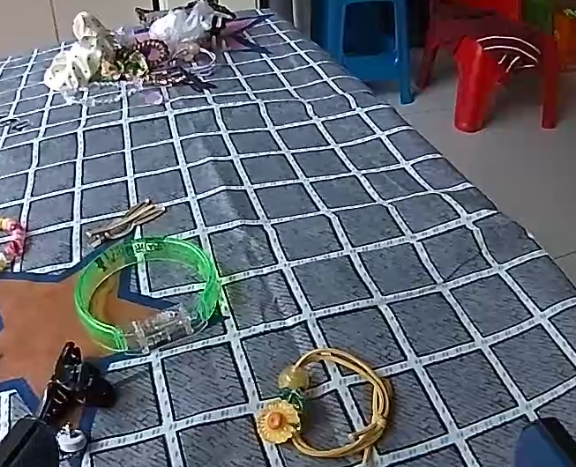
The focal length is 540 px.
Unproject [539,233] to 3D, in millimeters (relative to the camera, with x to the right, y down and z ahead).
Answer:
(614, -6, 1230)

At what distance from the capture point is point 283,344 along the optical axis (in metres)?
0.26

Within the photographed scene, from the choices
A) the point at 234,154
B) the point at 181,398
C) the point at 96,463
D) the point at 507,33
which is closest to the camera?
the point at 96,463

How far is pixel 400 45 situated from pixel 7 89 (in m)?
1.36

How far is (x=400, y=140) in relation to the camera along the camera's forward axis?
41.5cm

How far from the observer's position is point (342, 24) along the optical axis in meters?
1.57

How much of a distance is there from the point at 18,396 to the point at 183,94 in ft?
1.12

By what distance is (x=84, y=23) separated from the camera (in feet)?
1.73

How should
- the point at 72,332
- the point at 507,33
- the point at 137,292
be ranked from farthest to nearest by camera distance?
1. the point at 507,33
2. the point at 137,292
3. the point at 72,332

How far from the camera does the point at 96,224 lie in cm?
33.8

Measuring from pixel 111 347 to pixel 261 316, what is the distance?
77 mm

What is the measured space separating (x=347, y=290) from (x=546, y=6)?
87.94 inches

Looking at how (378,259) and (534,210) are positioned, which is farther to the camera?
(534,210)

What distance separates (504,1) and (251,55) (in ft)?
4.62

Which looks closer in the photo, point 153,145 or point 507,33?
point 153,145

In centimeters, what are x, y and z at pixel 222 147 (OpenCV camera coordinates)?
(-5.0, -6.6, 41.0)

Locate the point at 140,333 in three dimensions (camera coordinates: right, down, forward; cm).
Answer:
(-7.0, 4.7, 24.7)

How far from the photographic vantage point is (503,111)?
1.74m

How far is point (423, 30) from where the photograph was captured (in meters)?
1.76

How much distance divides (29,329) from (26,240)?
0.275 feet

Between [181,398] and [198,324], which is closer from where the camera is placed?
[181,398]

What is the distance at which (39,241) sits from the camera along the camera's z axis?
1.058 ft

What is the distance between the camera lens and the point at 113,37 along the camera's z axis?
0.55m
